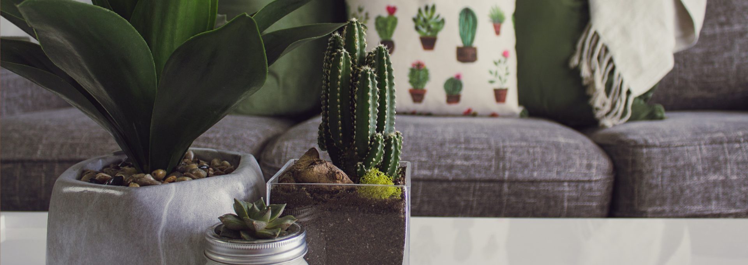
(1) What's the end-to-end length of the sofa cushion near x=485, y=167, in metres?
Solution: 0.63 m.
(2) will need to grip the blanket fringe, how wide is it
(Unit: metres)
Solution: 0.08 m.
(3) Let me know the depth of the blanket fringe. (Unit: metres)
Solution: 1.66 m.
